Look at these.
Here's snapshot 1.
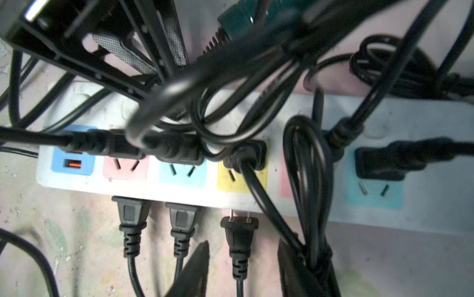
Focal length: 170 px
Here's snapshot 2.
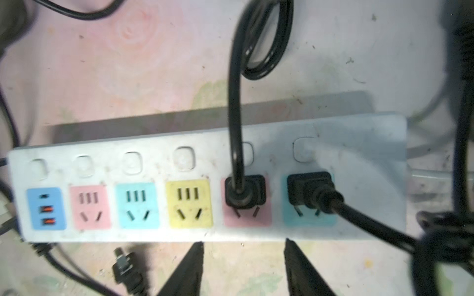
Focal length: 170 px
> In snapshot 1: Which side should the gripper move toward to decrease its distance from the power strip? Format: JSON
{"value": "right"}
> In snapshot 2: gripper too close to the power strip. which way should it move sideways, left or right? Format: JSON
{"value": "right"}
